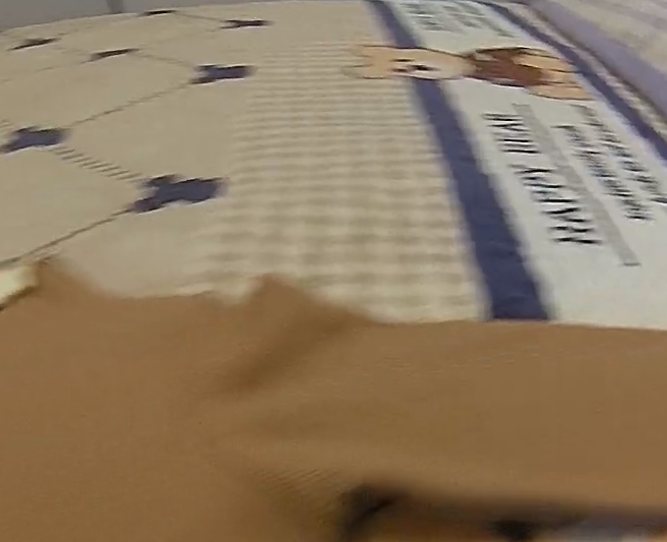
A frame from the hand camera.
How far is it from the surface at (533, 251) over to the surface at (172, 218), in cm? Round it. 21 centimetres.
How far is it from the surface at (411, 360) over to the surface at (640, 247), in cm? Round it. 19 centimetres.
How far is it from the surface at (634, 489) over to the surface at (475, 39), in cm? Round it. 74 centimetres.
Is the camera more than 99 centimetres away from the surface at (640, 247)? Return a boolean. False
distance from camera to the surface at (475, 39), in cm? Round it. 87 centimetres.
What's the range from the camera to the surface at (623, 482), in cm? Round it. 23 centimetres.
